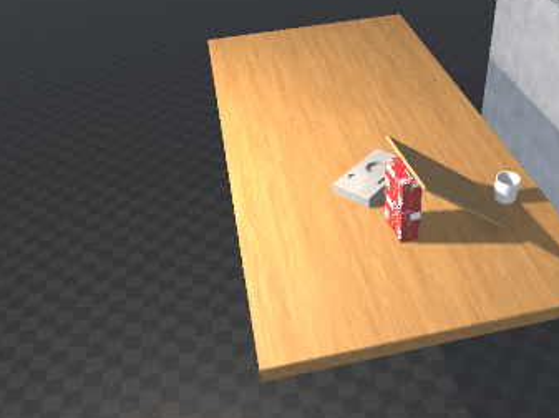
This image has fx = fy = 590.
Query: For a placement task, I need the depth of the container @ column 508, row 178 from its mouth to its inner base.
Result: around 40 mm
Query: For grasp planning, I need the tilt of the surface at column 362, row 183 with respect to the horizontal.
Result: around 1 deg
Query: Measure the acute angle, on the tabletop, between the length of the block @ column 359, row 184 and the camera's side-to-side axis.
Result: around 48 deg
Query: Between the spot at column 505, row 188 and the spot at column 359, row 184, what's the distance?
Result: around 262 mm
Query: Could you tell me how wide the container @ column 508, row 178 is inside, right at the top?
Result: around 39 mm
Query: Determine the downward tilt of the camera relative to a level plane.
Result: around 39 deg
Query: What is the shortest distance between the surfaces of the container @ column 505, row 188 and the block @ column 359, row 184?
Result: around 168 mm
